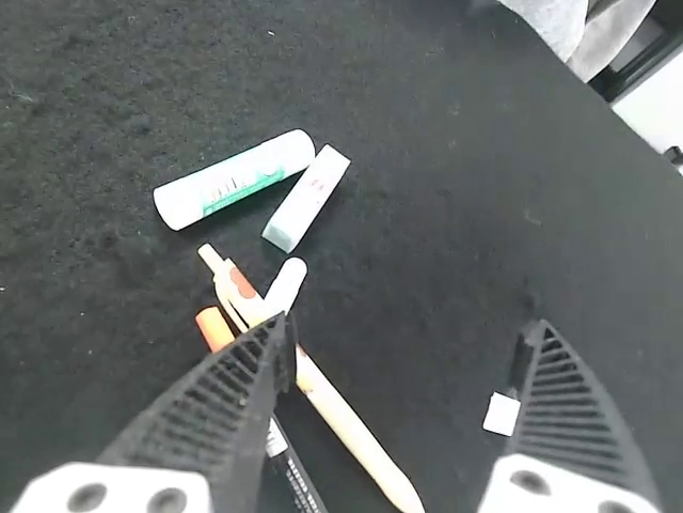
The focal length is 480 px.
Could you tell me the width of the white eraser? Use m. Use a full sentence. To grasp the white eraser, the gripper must open about 0.016 meters.
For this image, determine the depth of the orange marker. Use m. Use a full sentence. The range from the camera to the orange marker is 0.197 meters.
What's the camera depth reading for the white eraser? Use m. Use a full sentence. Along the camera's viewing axis, the white eraser is 0.233 meters out.
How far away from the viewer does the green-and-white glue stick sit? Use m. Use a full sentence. From the lens, the green-and-white glue stick is about 0.226 meters away.
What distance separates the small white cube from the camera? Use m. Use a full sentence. Seen from the camera, the small white cube lies at a depth of 0.237 meters.
